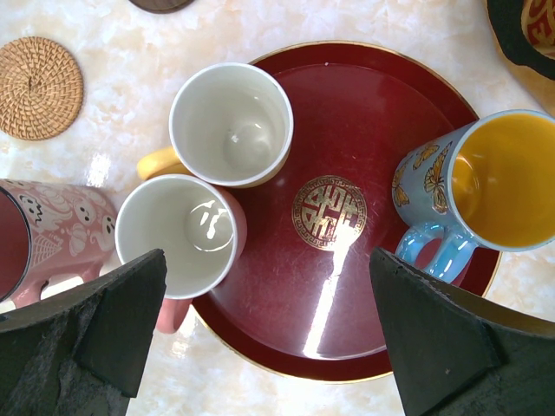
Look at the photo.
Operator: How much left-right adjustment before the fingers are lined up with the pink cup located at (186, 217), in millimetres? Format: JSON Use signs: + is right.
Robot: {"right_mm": -80}
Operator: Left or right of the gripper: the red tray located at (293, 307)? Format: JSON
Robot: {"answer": "right"}
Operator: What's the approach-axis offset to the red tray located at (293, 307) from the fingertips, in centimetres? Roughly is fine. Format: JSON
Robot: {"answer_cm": 6}
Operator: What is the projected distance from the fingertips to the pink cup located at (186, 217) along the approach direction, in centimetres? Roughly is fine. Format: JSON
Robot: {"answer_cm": 12}
